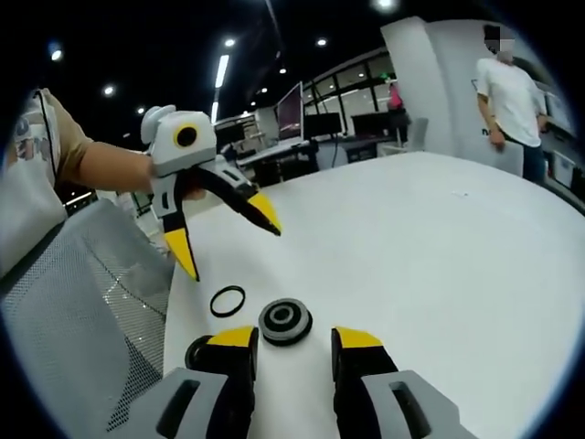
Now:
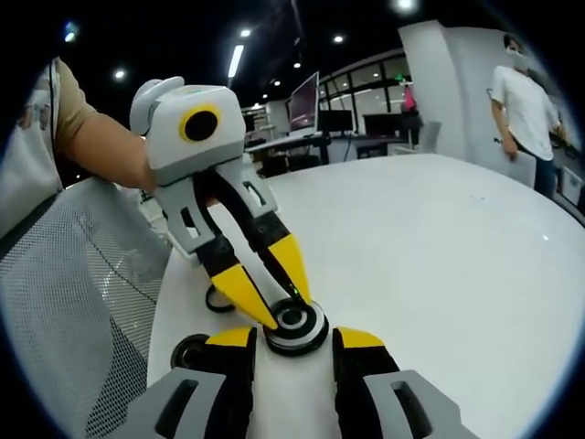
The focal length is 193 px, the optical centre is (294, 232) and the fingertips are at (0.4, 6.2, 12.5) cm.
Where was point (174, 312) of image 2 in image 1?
[183, 319]
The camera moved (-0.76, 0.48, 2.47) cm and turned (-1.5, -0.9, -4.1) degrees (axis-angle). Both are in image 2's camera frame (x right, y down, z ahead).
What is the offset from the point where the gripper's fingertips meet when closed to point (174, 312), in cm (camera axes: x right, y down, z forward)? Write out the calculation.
Match in image 1: (183, 319)
Lens distortion: too large to triangulate
Depth ≈ 15.1 cm
Right of the camera ≈ -11.8 cm
Down from the camera ≈ 7.8 cm
From the fingertips = (right, down, depth) − fingertips = (-11.8, 7.8, 15.1) − (0.4, 6.2, 12.5) = (-12.2, 1.6, 2.6) cm
Would the fingertips close on that exact spot? no
